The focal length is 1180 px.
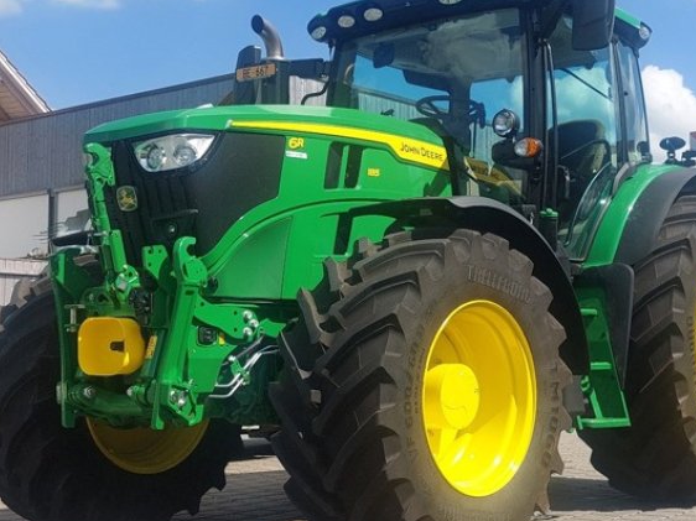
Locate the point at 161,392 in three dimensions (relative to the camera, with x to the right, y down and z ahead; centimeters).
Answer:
(-75, 53, 474)

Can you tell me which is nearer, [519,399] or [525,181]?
[519,399]

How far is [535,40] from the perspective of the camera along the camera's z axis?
6.54 metres

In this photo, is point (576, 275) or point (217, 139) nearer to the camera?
point (217, 139)

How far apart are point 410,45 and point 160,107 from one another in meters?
13.4

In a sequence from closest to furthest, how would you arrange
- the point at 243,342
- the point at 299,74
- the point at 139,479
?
the point at 243,342, the point at 139,479, the point at 299,74

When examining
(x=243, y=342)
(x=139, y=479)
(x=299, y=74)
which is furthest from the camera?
(x=299, y=74)

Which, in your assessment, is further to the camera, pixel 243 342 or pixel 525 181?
pixel 525 181

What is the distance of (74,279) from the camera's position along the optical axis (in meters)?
5.41

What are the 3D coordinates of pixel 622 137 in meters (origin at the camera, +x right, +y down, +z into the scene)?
(1.72, -0.77, 7.34)

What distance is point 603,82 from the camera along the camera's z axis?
722cm

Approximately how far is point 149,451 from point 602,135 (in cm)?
327

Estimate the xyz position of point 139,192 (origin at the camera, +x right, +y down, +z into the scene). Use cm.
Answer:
(-94, -31, 532)

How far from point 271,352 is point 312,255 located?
20.8 inches

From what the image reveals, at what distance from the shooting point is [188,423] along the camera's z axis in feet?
15.9

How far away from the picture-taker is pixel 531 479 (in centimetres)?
525

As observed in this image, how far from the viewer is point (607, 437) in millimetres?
6885

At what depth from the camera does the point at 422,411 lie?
4812 mm

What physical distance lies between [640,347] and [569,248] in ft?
2.22

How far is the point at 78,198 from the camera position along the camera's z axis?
22711mm

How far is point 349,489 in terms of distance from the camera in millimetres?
4551

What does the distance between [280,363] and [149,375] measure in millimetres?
596

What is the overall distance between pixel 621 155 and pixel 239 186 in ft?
10.0
